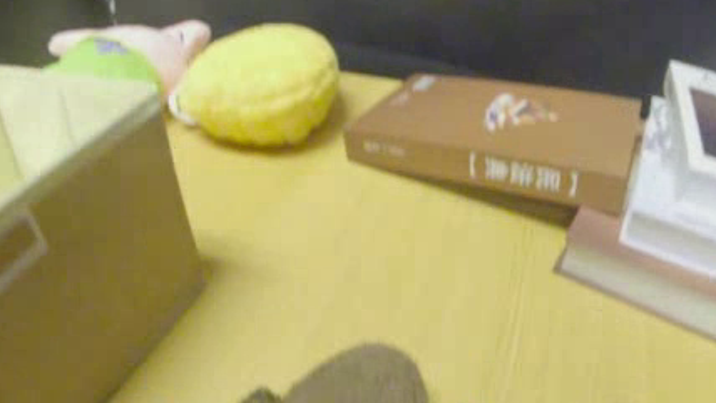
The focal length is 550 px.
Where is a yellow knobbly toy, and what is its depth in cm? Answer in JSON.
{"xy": [260, 86], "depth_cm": 50.5}
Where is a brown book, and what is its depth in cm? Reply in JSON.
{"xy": [527, 141], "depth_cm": 44.9}
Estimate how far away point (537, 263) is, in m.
0.397
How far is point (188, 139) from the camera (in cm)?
58.8
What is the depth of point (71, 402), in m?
0.300
